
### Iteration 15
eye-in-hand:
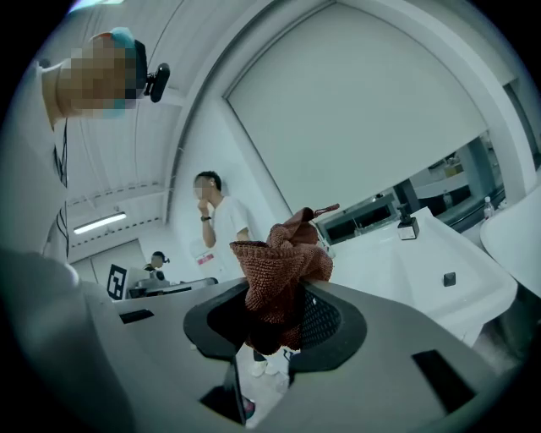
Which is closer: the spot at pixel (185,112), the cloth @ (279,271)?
The cloth @ (279,271).
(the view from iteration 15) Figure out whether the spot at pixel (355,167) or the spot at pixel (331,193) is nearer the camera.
The spot at pixel (355,167).
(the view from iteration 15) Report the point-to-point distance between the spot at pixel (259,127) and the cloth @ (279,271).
1.149 meters.

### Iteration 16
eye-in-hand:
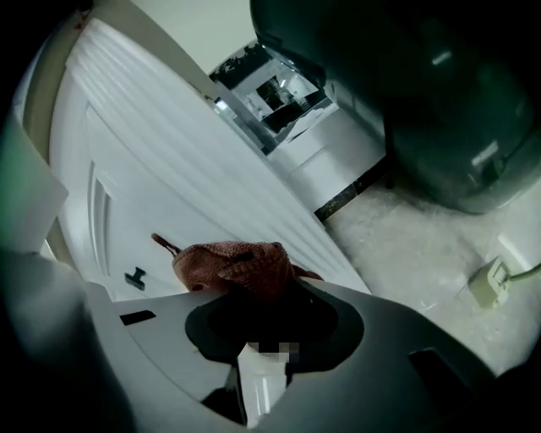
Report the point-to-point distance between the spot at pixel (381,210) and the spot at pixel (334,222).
0.254 meters.
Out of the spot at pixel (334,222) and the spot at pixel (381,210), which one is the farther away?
The spot at pixel (334,222).
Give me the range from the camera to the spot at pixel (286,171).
0.563 meters.
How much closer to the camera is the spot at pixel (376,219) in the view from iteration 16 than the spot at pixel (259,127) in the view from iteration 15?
0.415 meters.
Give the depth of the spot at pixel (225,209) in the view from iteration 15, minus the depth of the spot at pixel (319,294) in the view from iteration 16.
0.810 meters.

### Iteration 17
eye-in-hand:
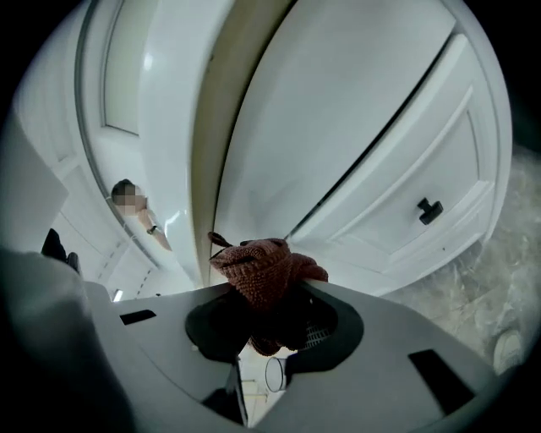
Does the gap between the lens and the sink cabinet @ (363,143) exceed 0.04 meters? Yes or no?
Yes.
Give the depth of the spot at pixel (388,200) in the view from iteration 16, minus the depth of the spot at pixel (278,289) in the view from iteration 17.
0.424 meters.
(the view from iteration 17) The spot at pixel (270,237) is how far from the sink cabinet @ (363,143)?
0.130 meters.
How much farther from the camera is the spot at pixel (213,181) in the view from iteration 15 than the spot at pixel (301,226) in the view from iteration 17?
0.790 meters.
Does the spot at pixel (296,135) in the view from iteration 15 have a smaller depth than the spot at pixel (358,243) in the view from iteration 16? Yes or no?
No.
